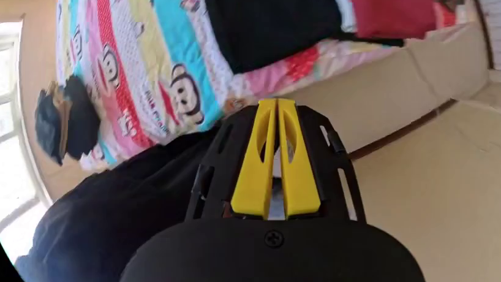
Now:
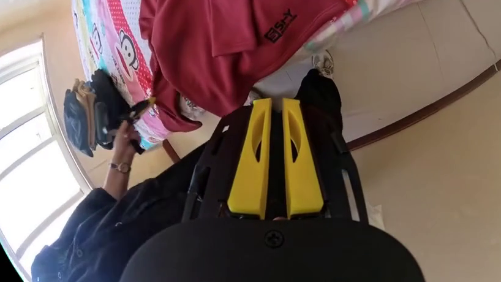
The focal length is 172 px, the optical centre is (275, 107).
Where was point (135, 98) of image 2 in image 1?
[109, 114]
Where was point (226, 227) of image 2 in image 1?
on the gripper
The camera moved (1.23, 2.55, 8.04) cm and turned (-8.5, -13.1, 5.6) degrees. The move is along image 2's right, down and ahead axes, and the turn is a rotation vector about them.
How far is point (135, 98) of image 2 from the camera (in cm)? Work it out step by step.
Match in image 1: (109, 114)
Lens distortion: too large to triangulate
Estimated depth ≈ 45.6 cm
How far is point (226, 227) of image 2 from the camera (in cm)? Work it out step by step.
Match in image 1: it moves with the camera, so can't triangulate
Estimated depth ≈ 4.6 cm
